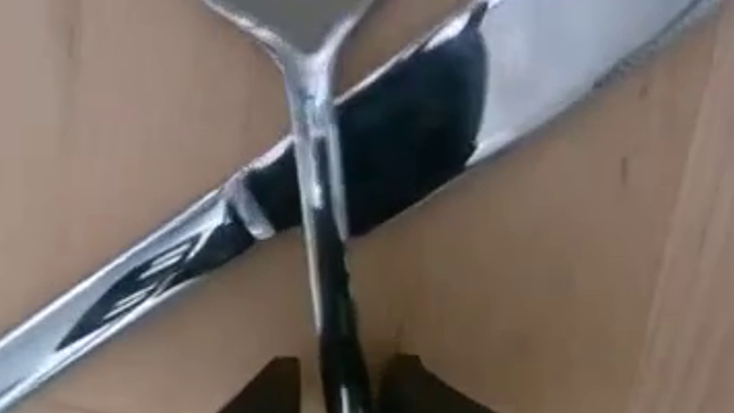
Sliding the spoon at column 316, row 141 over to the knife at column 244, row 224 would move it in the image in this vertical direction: down.
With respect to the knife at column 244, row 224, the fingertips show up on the right side of the frame.
